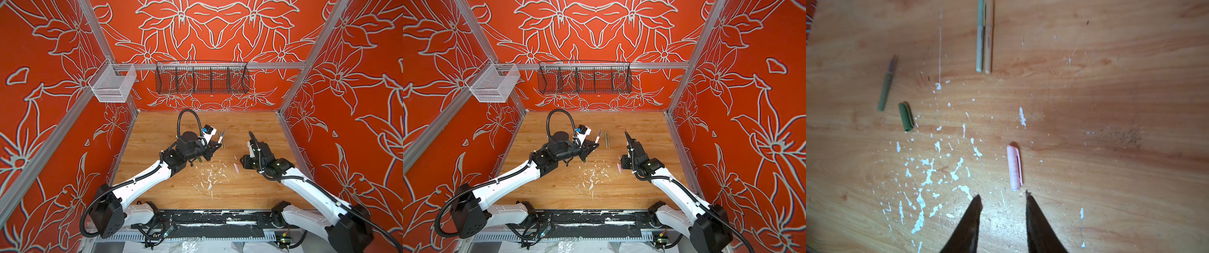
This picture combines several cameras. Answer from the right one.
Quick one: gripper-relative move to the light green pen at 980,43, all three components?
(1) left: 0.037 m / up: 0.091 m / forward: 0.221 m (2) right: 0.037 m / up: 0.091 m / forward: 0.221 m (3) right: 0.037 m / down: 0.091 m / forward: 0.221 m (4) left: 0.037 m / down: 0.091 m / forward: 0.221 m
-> 1
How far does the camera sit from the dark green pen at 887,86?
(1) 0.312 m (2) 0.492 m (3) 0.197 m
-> 1
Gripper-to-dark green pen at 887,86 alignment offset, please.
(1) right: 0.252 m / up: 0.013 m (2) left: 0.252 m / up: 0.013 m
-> 2
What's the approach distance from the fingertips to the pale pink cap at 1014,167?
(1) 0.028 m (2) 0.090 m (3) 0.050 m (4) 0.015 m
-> 2
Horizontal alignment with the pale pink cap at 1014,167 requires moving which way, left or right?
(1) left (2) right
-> 2
